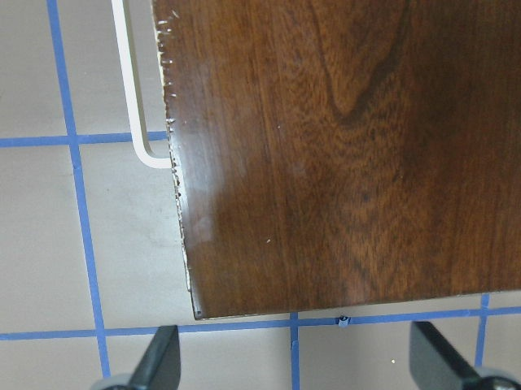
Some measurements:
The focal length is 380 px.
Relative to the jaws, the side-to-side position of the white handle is 108 mm left.
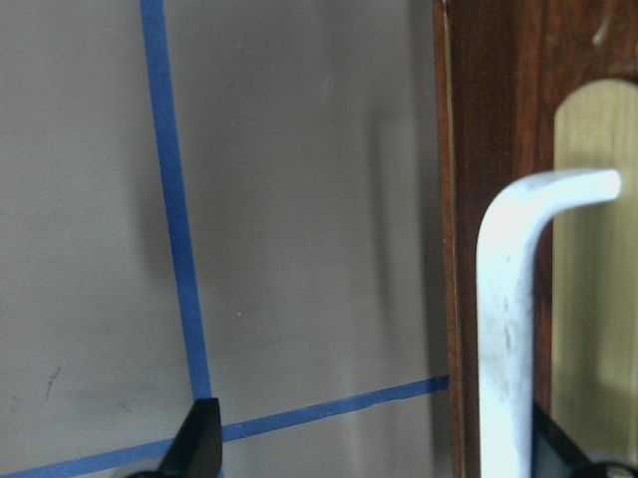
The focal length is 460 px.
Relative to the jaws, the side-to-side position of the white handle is 41 mm right.
